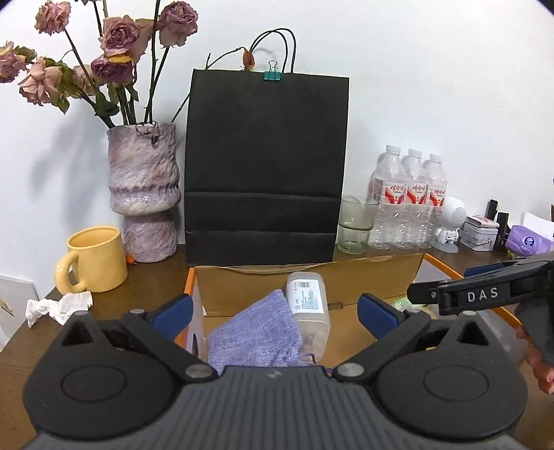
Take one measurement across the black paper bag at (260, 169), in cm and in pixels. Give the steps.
True span ~ 24.8 cm
Edge pixels: (185, 166), (343, 173)
Span in the image = sqrt((343 - 185)**2 + (173 - 166)**2) = 158 px
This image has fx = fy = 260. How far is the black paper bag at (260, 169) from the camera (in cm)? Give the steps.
Distance from the camera = focal length * true span / span in the image = 260 * 24.8 / 158 = 40.8 cm
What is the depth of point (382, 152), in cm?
51.2
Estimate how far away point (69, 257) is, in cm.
27.3
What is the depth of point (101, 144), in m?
0.434
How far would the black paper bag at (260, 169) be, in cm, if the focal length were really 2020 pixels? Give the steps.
Distance from the camera = focal length * true span / span in the image = 2020 * 24.8 / 158 = 317.1 cm
